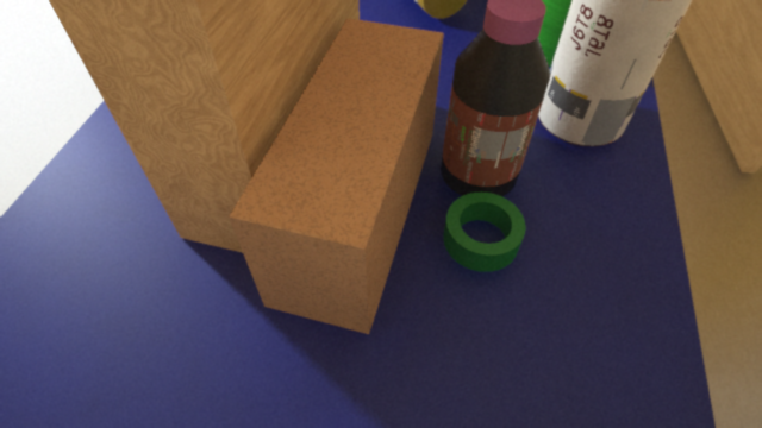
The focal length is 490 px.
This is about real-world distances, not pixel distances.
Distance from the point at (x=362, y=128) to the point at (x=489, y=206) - 10.7 cm
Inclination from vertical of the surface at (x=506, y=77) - 30 degrees
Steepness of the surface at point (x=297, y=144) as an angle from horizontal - 0 degrees
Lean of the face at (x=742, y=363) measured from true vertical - 90 degrees
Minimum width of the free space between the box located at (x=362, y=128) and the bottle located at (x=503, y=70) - 1.3 cm
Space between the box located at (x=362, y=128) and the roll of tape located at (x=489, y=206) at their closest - 2.7 cm
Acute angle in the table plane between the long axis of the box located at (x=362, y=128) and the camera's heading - 16 degrees
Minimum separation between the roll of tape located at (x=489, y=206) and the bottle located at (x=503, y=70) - 0.9 cm
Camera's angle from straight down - 38 degrees
